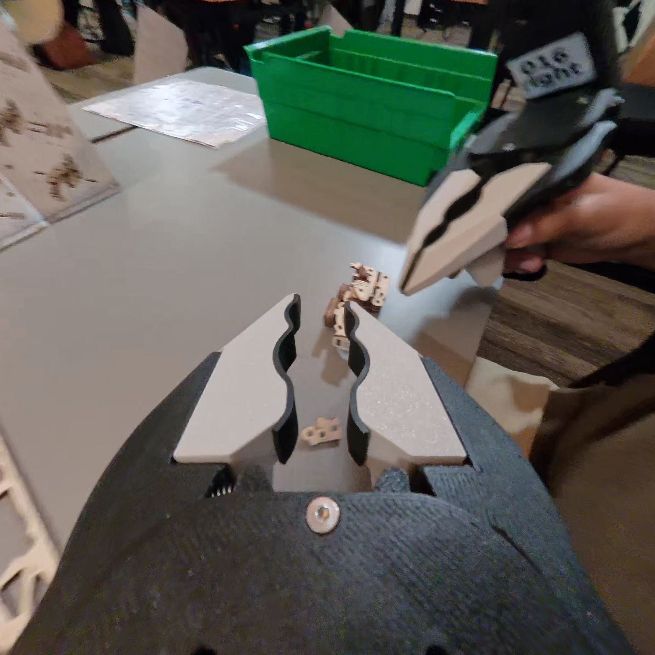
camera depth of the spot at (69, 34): 109.5 inches
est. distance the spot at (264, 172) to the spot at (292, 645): 17.2 inches
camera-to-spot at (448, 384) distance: 3.3 inches
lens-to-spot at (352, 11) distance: 97.7 inches
